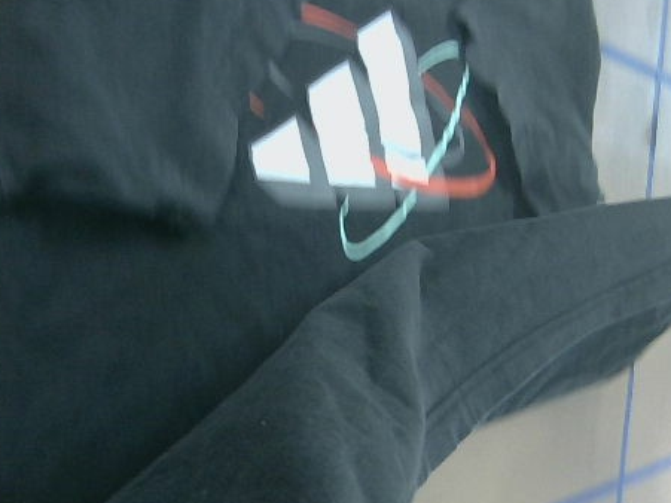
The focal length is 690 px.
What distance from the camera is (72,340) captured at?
0.303m

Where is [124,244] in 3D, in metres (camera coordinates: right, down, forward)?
(-0.097, -0.003, 0.316)

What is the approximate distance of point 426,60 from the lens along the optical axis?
1.462 ft

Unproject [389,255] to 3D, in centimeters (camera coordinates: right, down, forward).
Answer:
(3.2, 0.2, 41.5)

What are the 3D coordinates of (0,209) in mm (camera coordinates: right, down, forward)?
(-136, -17, 277)

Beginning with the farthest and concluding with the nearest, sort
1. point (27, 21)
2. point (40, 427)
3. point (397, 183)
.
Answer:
point (397, 183) > point (40, 427) > point (27, 21)

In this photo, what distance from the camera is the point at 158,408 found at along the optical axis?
0.334 metres

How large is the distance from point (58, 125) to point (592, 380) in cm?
52.2

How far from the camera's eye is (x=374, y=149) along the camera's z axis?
42.0cm

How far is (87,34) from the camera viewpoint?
0.293 metres

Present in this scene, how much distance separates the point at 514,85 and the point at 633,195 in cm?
22.6

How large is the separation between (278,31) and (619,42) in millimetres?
395

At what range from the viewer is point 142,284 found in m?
0.323

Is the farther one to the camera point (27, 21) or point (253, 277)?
point (253, 277)

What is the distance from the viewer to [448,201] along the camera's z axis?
47.2cm

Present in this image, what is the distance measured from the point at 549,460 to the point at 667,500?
0.278 metres

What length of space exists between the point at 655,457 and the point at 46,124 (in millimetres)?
707

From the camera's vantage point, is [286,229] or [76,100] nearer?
[76,100]

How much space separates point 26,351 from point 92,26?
0.467 ft

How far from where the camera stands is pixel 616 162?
25.20 inches

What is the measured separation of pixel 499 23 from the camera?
49.4cm

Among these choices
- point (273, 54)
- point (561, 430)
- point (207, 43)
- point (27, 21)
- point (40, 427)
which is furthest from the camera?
point (561, 430)

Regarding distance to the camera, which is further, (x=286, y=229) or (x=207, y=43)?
(x=286, y=229)
